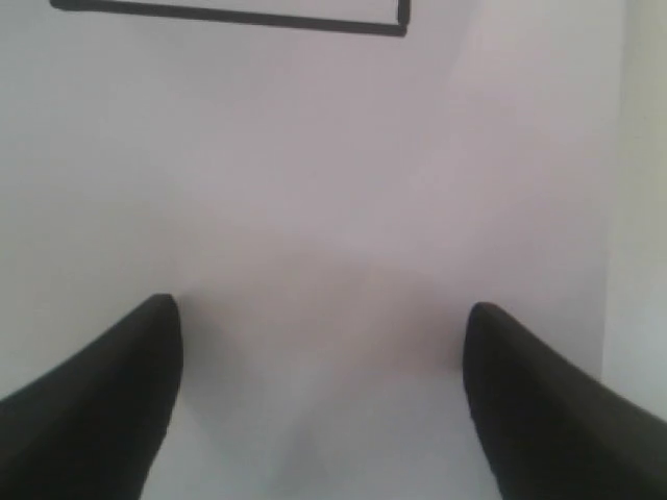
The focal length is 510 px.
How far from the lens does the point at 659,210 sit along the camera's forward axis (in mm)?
137

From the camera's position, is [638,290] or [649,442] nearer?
[649,442]

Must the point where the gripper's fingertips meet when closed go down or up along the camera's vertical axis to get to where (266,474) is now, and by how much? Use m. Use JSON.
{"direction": "down", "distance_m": 0.028}

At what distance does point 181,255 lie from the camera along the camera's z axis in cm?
12.3

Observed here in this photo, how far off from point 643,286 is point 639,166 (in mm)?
32

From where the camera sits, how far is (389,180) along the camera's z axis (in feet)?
0.416

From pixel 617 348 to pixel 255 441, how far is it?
9.6 cm

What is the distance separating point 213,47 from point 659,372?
14.2 cm

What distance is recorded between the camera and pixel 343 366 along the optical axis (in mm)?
127

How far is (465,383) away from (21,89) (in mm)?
123

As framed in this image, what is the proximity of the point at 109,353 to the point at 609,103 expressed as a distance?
0.129 meters

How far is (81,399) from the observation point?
0.077 metres

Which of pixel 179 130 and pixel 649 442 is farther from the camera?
pixel 179 130

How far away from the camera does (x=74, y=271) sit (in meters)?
0.121

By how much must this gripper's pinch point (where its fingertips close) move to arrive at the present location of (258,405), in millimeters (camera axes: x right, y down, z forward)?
(-17, 11, 5)

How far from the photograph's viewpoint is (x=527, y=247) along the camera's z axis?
5.14 inches

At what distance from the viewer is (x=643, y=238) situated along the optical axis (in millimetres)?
136

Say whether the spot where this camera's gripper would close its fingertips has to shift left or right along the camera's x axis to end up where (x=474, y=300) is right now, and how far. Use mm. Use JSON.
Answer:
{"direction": "right", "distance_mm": 36}

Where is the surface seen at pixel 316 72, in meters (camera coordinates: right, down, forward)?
(-0.004, -0.038, 0.125)

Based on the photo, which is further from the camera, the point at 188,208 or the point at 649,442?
the point at 188,208

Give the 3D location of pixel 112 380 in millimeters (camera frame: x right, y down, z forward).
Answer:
(-36, 25, 85)

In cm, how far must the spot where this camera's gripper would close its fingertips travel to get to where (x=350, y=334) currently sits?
1.0

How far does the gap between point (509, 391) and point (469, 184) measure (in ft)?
0.171

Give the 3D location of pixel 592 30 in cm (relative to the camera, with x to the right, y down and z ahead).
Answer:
(6.6, -5.0, 13.2)

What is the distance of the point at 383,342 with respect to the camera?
128mm
